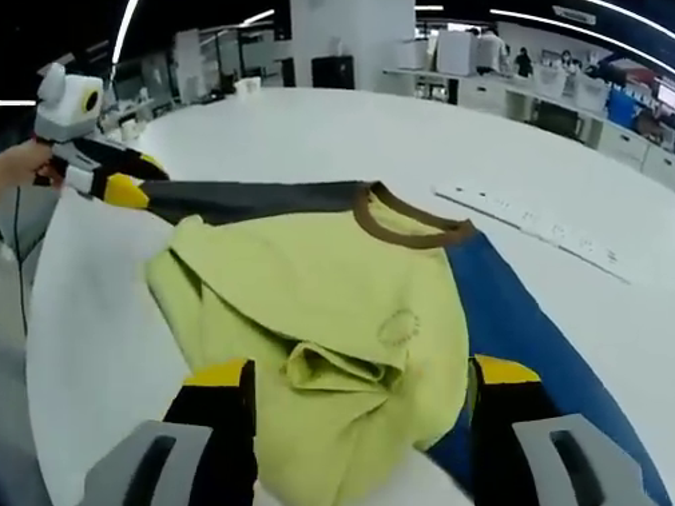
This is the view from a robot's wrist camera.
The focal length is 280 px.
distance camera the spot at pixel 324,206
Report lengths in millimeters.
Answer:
331 mm
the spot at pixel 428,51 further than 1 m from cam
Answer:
yes
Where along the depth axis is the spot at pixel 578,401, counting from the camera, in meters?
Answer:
0.123 m
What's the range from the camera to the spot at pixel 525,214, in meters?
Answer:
0.298 m
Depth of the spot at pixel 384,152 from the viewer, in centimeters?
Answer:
46.3 cm
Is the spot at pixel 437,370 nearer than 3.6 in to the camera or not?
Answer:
no
